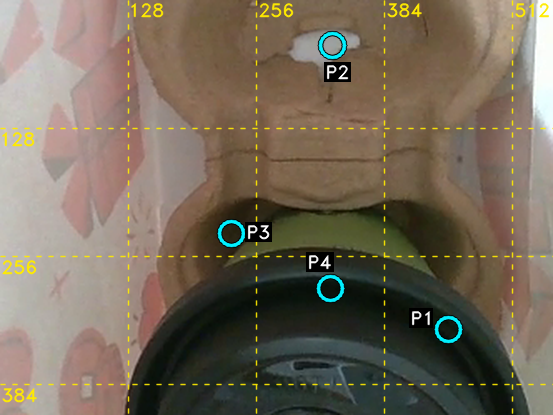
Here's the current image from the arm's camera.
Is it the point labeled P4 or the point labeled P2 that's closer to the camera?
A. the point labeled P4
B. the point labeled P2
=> A. the point labeled P4
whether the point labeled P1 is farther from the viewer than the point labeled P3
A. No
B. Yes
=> A. No
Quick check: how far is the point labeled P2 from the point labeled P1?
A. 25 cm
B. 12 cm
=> B. 12 cm
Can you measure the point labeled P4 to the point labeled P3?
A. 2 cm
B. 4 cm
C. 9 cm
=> C. 9 cm
